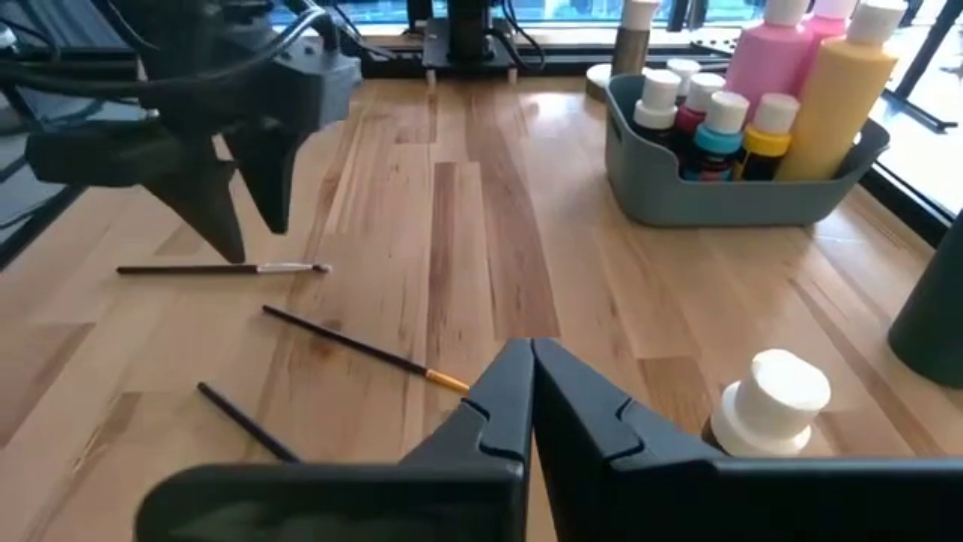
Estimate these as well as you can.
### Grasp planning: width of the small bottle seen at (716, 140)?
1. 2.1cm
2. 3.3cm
2. 3.3cm

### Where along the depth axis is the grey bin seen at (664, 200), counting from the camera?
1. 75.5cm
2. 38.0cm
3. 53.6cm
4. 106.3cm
2. 38.0cm

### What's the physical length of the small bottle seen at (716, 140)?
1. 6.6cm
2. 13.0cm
1. 6.6cm

